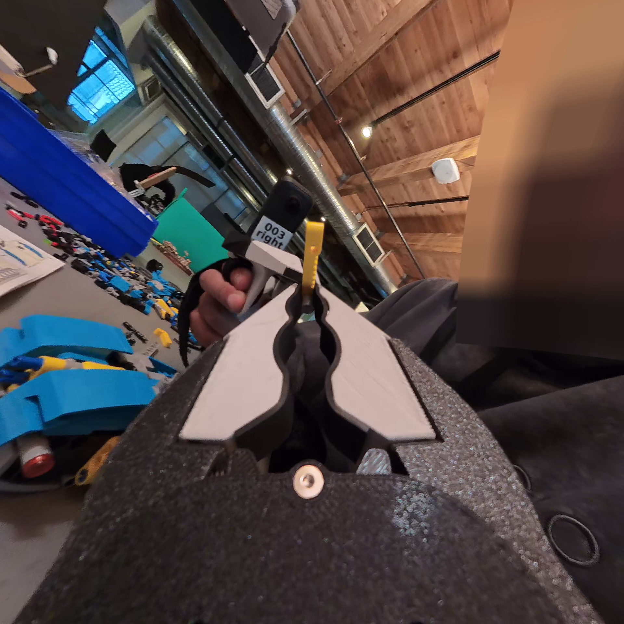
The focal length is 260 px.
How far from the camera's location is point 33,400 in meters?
0.104

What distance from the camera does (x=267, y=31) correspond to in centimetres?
67.8

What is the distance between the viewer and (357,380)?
0.257 feet

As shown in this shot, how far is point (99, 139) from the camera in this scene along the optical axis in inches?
98.72

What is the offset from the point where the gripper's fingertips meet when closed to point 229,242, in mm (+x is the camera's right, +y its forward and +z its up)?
(-68, 63, 43)

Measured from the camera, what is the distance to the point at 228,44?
0.738 m

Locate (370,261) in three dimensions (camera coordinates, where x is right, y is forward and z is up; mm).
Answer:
(999, 4459, 861)

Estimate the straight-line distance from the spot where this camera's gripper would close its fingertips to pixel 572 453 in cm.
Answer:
24.0

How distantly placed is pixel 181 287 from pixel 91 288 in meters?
0.505

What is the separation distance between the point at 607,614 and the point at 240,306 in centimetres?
28.0

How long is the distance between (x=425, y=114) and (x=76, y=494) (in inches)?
144.47

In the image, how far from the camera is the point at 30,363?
10.9cm

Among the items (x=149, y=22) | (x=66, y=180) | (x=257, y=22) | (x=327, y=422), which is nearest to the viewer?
(x=327, y=422)

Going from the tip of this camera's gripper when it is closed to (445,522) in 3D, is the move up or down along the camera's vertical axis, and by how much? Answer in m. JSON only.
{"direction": "down", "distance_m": 0.051}

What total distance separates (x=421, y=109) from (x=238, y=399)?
3.633m

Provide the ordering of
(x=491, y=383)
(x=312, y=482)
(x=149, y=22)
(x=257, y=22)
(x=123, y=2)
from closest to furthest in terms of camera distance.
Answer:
(x=312, y=482), (x=491, y=383), (x=257, y=22), (x=123, y=2), (x=149, y=22)

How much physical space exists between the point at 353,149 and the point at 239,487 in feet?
12.014

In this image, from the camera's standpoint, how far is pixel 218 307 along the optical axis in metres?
0.241

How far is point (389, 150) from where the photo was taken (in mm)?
3470

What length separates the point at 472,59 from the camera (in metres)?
2.155

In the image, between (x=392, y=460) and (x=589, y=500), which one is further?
(x=589, y=500)

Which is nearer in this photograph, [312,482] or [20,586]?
[312,482]

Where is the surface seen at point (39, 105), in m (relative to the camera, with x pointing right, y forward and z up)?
(-4.568, 4.394, 3.472)

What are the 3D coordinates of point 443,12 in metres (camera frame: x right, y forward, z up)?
(1.034, 2.064, 2.359)

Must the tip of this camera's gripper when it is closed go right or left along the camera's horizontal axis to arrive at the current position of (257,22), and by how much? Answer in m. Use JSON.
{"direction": "left", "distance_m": 0.141}

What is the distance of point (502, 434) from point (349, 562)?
265 mm

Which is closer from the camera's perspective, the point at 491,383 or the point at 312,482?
the point at 312,482
